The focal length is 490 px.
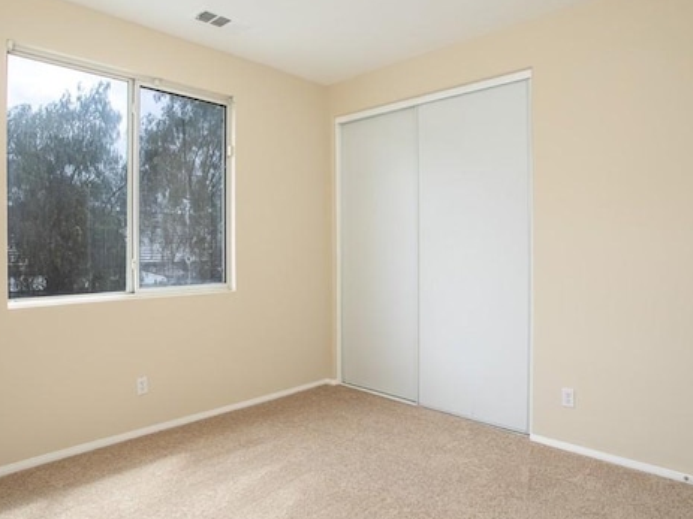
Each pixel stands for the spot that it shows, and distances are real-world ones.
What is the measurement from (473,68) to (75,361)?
316cm

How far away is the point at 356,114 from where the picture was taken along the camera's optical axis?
4.19 meters

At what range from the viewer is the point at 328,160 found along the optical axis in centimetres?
440

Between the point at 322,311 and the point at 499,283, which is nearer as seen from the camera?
the point at 499,283

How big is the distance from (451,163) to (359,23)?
1151 mm

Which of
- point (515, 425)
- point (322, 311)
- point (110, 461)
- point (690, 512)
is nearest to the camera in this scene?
point (690, 512)

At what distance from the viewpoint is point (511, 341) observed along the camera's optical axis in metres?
3.30

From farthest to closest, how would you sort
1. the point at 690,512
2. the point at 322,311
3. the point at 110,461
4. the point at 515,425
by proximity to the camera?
the point at 322,311 > the point at 515,425 > the point at 110,461 > the point at 690,512

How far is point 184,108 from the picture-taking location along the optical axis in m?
3.48

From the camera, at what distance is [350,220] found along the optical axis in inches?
170

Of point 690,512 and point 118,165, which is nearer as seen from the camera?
point 690,512

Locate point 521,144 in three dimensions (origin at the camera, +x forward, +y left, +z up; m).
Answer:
(3.23, -1.14, 0.75)

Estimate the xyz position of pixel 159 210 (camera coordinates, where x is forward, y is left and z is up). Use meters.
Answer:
(3.34, 1.28, 0.34)

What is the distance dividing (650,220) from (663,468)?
4.32 feet

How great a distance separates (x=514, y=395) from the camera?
3292 mm

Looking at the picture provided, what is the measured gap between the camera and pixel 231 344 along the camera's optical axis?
12.1 ft

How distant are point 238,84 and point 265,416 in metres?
2.47

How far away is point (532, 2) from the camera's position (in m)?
2.89

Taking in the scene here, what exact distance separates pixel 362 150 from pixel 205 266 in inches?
64.5

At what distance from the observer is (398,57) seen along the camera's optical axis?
3728 mm

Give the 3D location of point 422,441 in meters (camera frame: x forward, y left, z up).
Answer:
(3.12, -0.47, -1.14)

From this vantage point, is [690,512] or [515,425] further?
[515,425]

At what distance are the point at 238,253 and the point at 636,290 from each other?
260 cm
